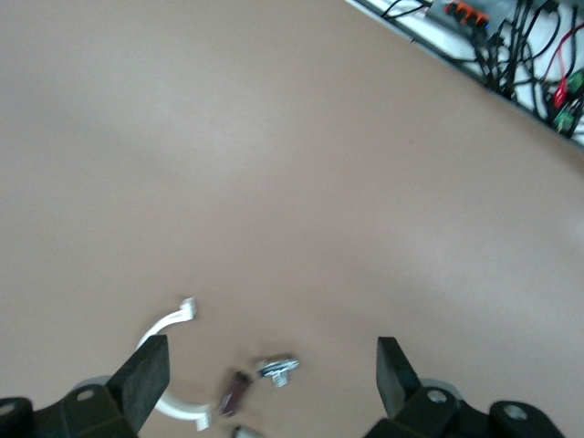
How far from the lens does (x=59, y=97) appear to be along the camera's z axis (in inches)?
20.02

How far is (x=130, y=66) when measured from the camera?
50.3 centimetres

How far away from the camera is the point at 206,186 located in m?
0.52

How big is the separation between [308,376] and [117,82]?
1.713 ft

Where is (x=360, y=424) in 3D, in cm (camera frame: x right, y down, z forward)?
(10.4, 31.8, 55.3)

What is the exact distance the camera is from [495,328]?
21.14 inches

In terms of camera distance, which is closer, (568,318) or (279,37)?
(279,37)

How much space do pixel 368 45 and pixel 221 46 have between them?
8.20 inches

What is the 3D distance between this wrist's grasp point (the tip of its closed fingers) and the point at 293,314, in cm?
38.0

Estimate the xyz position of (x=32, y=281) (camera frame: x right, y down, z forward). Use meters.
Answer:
(-0.400, 0.089, 0.534)

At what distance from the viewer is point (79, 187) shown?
0.52 m

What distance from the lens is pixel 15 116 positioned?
0.51m

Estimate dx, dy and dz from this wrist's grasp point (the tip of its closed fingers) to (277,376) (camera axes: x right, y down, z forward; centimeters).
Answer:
(-1.5, 16.8, 36.5)

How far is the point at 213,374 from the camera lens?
547 mm

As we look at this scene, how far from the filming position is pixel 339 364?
54.4 cm

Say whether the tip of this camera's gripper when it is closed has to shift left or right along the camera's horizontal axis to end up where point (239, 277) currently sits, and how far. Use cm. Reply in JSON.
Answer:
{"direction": "left", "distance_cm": 7.3}

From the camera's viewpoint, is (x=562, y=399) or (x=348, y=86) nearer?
(x=348, y=86)

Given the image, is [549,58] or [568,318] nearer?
[549,58]

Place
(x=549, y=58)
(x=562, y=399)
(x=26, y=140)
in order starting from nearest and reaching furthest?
(x=549, y=58) → (x=26, y=140) → (x=562, y=399)

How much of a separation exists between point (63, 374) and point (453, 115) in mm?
710

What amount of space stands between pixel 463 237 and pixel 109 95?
0.56 metres

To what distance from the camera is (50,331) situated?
0.54 metres

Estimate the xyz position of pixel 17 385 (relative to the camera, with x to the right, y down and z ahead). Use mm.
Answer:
(-434, 255, 550)

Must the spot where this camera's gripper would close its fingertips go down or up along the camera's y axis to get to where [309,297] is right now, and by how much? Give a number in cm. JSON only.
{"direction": "down", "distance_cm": 5.1}

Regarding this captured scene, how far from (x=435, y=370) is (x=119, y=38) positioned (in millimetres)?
680

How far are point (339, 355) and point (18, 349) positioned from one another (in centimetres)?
49.8

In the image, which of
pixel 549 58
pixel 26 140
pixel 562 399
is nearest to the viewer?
pixel 549 58
